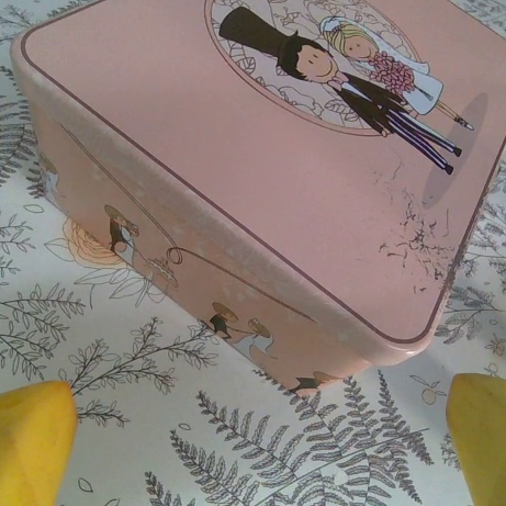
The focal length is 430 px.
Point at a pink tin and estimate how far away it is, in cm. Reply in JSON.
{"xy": [282, 146], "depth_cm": 16.1}
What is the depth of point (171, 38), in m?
0.171
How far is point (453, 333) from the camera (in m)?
0.251
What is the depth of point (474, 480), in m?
0.084
